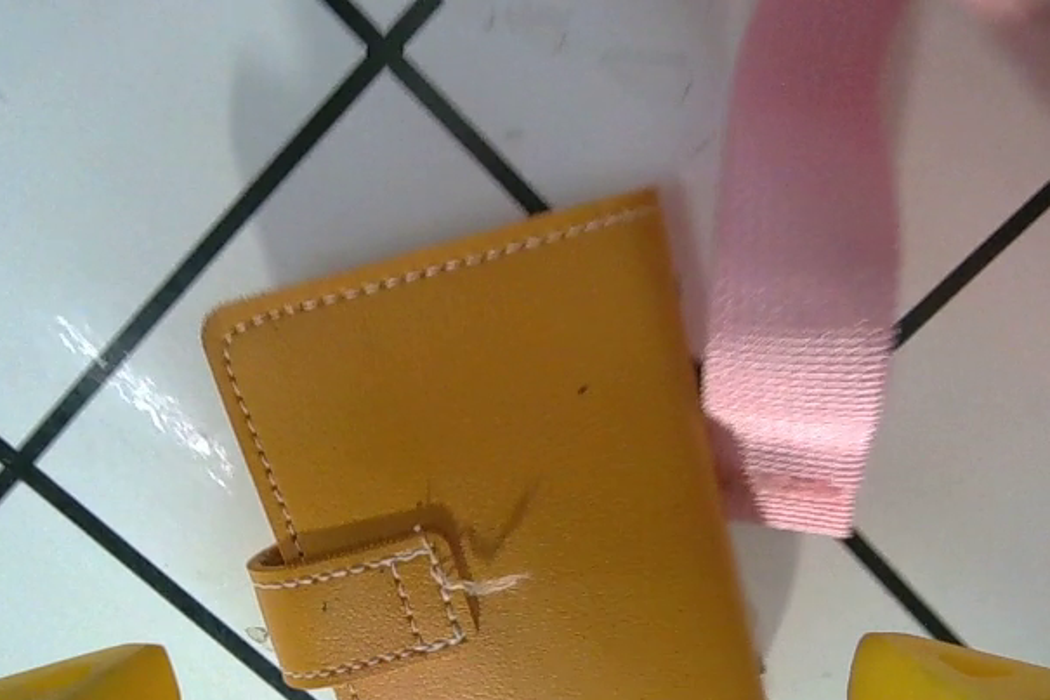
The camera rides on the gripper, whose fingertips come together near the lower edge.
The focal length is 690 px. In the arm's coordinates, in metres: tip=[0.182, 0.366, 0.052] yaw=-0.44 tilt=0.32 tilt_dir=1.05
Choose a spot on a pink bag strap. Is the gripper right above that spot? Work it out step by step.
Pink bag strap: at (807, 296)
Spot straight below the gripper: (504, 610)
Offset right in the image ≈ 0.057 m
Offset up in the image ≈ 0.051 m
Image right, in the arm's axes = (cos(yaw), sin(yaw)) = (cos(-0.44), sin(-0.44)) = (0.905, -0.426)
Image up, in the arm's axes = (-sin(yaw), cos(yaw)) = (0.426, 0.905)
Move = offset right × image right + offset up × image up = 0.057 × (0.905, -0.426) + 0.051 × (0.426, 0.905) = (0.073, 0.022) m
Target = tip + move = (0.182, 0.366) + (0.073, 0.022) = (0.255, 0.388) m
Length of the move = √(0.073² + 0.022²) = 0.076 m
Lined up (within 0.02 m)? 0.076 ≥ 0.02, so no
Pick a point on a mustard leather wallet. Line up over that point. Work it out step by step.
Mustard leather wallet: at (495, 521)
Spot straight below the gripper: (504, 610)
Offset right in the image ≈ -0.001 m
Offset up in the image ≈ 0.016 m
Image right, in the arm's axes = (cos(yaw), sin(yaw)) = (cos(-0.44), sin(-0.44)) = (0.905, -0.426)
Image up, in the arm's axes = (-sin(yaw), cos(yaw)) = (0.426, 0.905)
Move = offset right × image right + offset up × image up = -0.001 × (0.905, -0.426) + 0.016 × (0.426, 0.905) = (0.006, 0.015) m
Target = tip + move = (0.182, 0.366) + (0.006, 0.015) = (0.188, 0.381) m
Length of the move = √(0.006² + 0.015²) = 0.016 m
Lined up before the move (within 0.02 m)? 0.016 < 0.02, so yes
